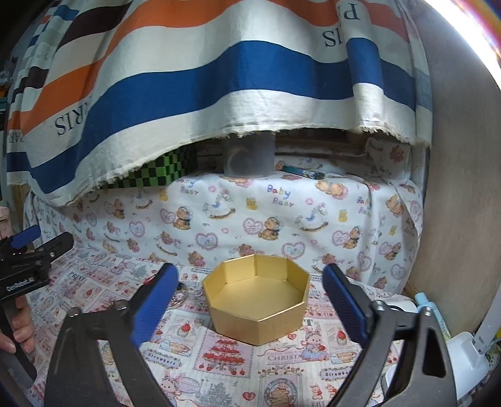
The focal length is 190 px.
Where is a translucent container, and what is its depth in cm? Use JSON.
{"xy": [247, 156], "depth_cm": 25.8}
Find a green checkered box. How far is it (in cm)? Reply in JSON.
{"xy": [176, 163], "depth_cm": 26.7}
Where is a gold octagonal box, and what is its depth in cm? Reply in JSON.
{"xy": [256, 296], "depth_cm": 23.4}
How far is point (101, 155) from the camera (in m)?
0.171
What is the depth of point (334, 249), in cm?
26.7
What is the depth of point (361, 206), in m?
0.248
